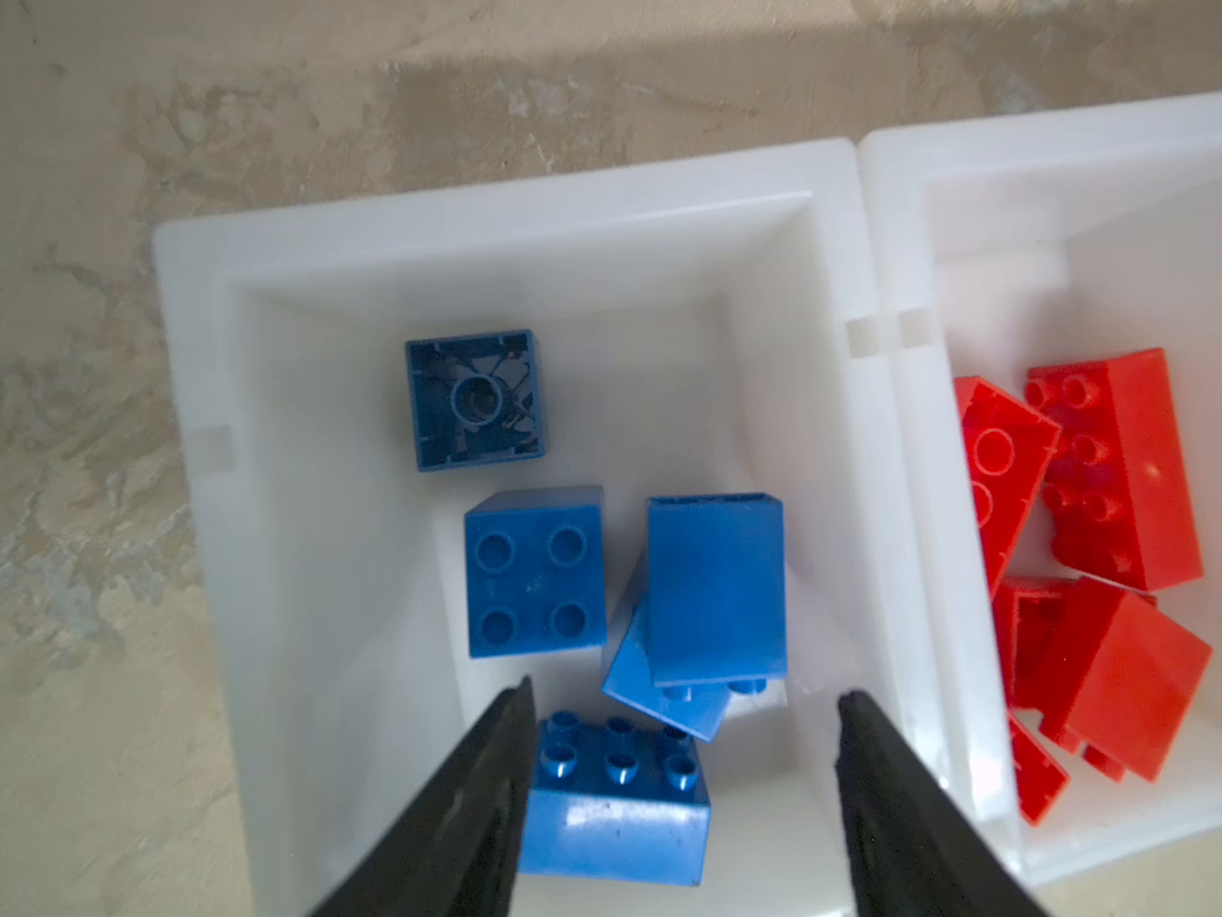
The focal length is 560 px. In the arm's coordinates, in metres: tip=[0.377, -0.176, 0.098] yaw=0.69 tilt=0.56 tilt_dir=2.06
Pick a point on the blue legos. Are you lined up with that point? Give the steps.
Blue legos: pixel (537, 570)
Going straight down, the gripper lands at: (669, 661)
Gap right in the picture: about -0.030 m
Gap up in the picture: about 0.018 m
Picture right, in the arm's axes = (cos(yaw), sin(yaw)) = (cos(0.69), sin(0.69)) = (0.771, 0.637)
Picture up, in the arm's axes = (-sin(yaw), cos(yaw)) = (-0.637, 0.771)
Move = gap right * picture right + gap up * picture up = -0.030 * (0.771, 0.637) + 0.018 * (-0.637, 0.771) = (-0.035, -0.005) m
Target = tip + move = (0.377, -0.176) + (-0.035, -0.005) = (0.342, -0.181) m
Distance to move = sqrt((-0.035)^2 + (-0.005)^2) = 0.035 m
Lined up (within 0.02 m)? 0.035 >= 0.02, so no
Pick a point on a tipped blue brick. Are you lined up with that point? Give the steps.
Tipped blue brick: pixel (715, 589)
Going straight down, the gripper lands at: (669, 661)
Gap right in the picture: about 0.010 m
Gap up in the picture: about 0.015 m
Picture right, in the arm's axes = (cos(yaw), sin(yaw)) = (cos(0.69), sin(0.69)) = (0.771, 0.637)
Picture up, in the arm's axes = (-sin(yaw), cos(yaw)) = (-0.637, 0.771)
Move = gap right * picture right + gap up * picture up = 0.010 * (0.771, 0.637) + 0.015 * (-0.637, 0.771) = (-0.002, 0.018) m
Target = tip + move = (0.377, -0.176) + (-0.002, 0.018) = (0.375, -0.158) m
Distance to move = sqrt((-0.002)^2 + 0.018^2) = 0.018 m
Lined up (within 0.02 m)? 0.018 < 0.02, so yes
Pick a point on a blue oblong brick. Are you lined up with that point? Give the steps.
Blue oblong brick: pixel (616, 796)
Going straight down, the gripper lands at: (669, 661)
Gap right in the picture: about -0.011 m
Gap up in the picture: about -0.036 m
Picture right, in the arm's axes = (cos(yaw), sin(yaw)) = (cos(0.69), sin(0.69)) = (0.771, 0.637)
Picture up, in the arm's axes = (-sin(yaw), cos(yaw)) = (-0.637, 0.771)
Move = gap right * picture right + gap up * picture up = -0.011 * (0.771, 0.637) + (-0.036) * (-0.637, 0.771) = (0.014, -0.035) m
Target = tip + move = (0.377, -0.176) + (0.014, -0.035) = (0.391, -0.211) m
Distance to move = sqrt(0.014^2 + (-0.035)^2) = 0.038 m
Lined up (within 0.02 m)? 0.038 >= 0.02, so no
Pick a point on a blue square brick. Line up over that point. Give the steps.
Blue square brick: pixel (475, 400)
Going straight down, the gripper lands at: (669, 661)
Gap right in the picture: about -0.049 m
Gap up in the picture: about 0.057 m
Picture right, in the arm's axes = (cos(yaw), sin(yaw)) = (cos(0.69), sin(0.69)) = (0.771, 0.637)
Picture up, in the arm's axes = (-sin(yaw), cos(yaw)) = (-0.637, 0.771)
Move = gap right * picture right + gap up * picture up = -0.049 * (0.771, 0.637) + 0.057 * (-0.637, 0.771) = (-0.074, 0.013) m
Target = tip + move = (0.377, -0.176) + (-0.074, 0.013) = (0.303, -0.163) m
Distance to move = sqrt((-0.074)^2 + 0.013^2) = 0.075 m
Lined up to begin with (within 0.02 m)? 0.075 >= 0.02, so no
